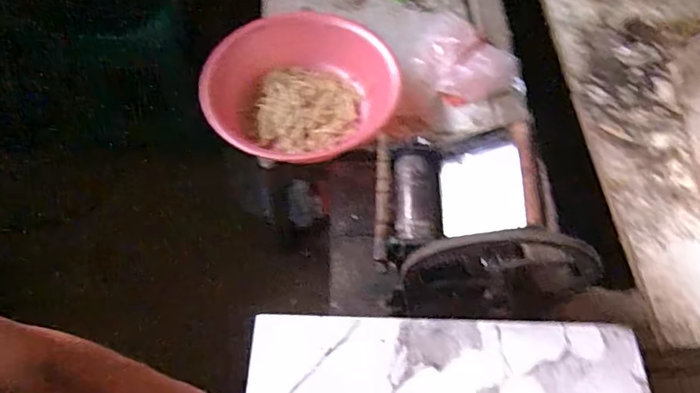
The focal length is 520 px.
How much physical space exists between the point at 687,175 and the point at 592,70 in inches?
13.19

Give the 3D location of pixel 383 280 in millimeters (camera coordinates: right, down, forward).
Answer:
(62, 156, 973)

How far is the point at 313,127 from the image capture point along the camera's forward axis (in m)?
1.18

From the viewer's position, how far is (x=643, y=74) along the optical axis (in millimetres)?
1253

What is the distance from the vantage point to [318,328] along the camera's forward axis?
0.69 meters

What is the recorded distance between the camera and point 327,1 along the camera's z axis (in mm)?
1463

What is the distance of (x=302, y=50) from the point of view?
125.0cm

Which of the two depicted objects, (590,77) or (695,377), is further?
(590,77)

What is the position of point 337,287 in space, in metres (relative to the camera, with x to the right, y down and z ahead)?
(-0.024, 0.175, 0.999)

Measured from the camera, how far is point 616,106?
3.951 ft

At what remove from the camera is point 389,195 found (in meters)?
0.81

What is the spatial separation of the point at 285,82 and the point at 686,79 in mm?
943

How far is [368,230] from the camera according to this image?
39.87 inches

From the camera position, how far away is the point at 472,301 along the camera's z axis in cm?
91.0

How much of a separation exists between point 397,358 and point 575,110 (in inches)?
32.34

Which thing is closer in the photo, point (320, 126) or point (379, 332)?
point (379, 332)

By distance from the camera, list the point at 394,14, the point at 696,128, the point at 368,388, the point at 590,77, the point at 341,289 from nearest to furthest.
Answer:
the point at 368,388 → the point at 341,289 → the point at 696,128 → the point at 590,77 → the point at 394,14

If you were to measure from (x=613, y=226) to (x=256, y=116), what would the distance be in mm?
803

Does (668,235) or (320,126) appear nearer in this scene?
(668,235)

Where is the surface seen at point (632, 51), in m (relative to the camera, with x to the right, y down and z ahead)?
(0.702, -0.363, 1.300)

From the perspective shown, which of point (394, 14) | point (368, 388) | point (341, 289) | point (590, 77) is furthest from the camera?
point (394, 14)

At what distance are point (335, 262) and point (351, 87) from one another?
447 millimetres

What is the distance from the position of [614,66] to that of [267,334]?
1.07 metres
